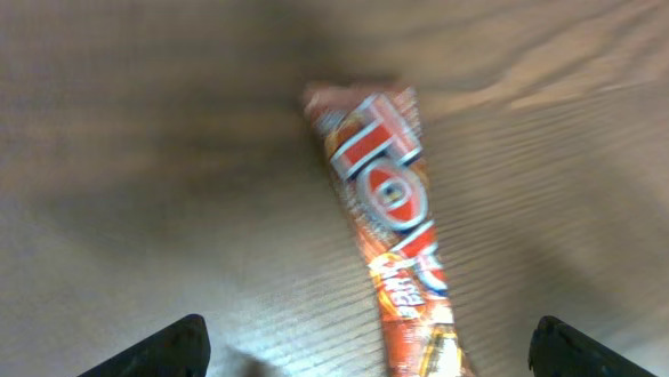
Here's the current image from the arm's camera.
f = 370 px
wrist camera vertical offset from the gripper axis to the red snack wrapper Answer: 0.036m up
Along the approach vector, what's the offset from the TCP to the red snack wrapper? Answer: 0.093m
